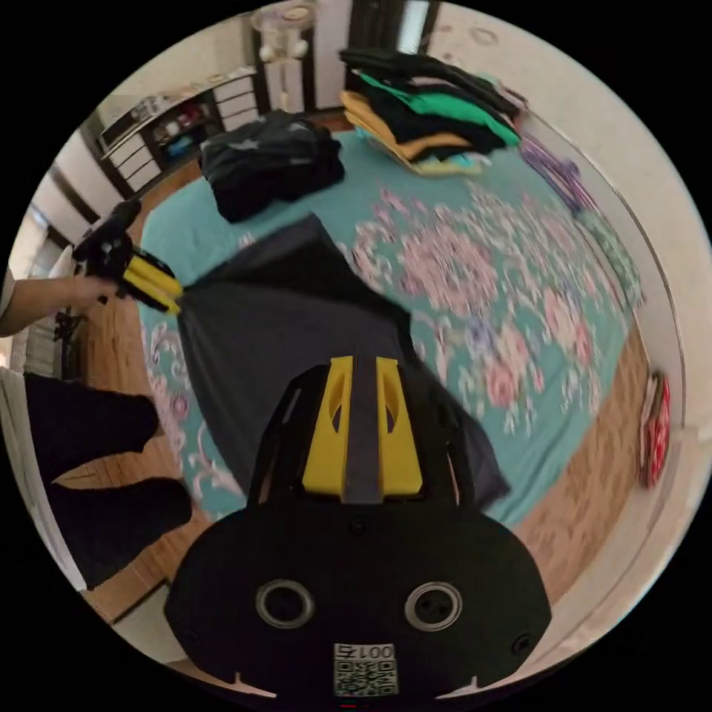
The surface at 226,198 sits 307 mm from the camera.
The distance between the lens and the surface at 484,252 is 457 mm.
distance from the surface at 238,457 to the surface at 216,325 is roughly 249 mm
The nearer to the camera, of the surface at 457,225 and the surface at 238,457, is the surface at 238,457.
Of the pair the surface at 386,211 and the surface at 260,289, the one farther out is the surface at 386,211.
